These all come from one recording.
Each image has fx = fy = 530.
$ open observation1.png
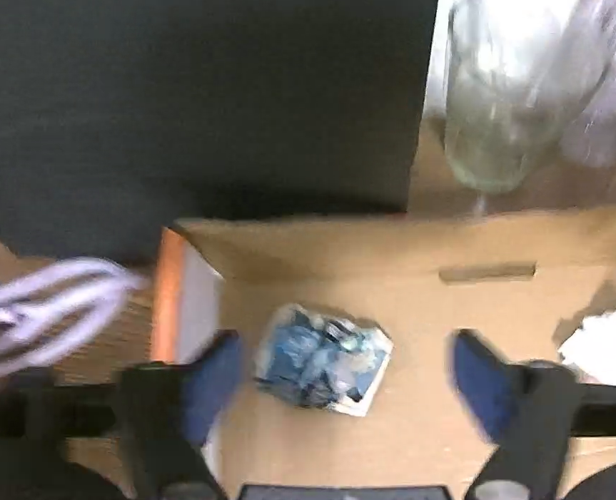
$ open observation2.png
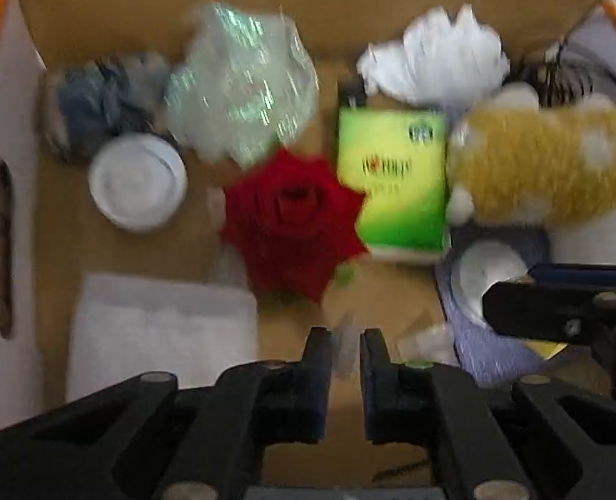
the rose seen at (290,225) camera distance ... 20.1 cm
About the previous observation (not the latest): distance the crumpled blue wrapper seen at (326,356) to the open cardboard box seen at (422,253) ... 7.8 cm
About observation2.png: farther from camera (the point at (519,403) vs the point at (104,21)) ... The point at (104,21)
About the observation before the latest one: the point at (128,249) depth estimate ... 31.7 cm
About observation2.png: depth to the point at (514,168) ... 20.4 cm
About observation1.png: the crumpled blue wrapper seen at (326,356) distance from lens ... 29.4 cm
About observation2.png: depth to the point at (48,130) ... 22.0 cm
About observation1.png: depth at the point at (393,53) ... 16.5 cm
